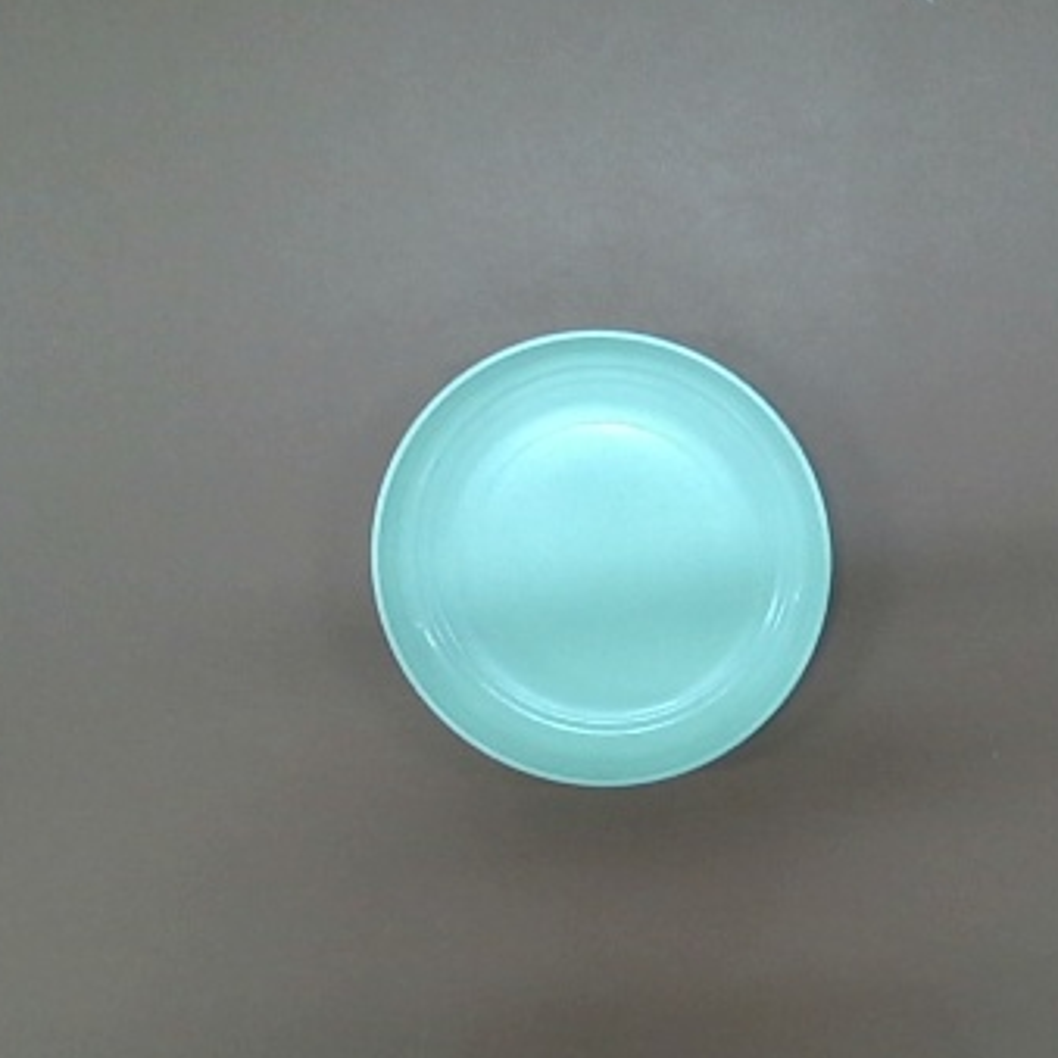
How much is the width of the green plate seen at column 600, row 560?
7.8 inches
